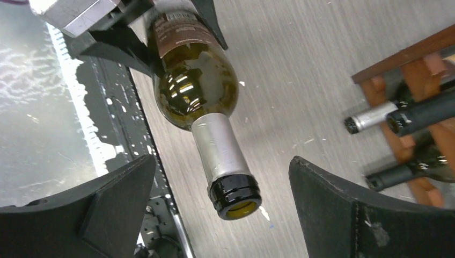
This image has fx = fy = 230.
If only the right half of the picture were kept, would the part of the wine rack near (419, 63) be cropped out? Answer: no
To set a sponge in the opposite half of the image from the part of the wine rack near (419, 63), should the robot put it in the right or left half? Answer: left
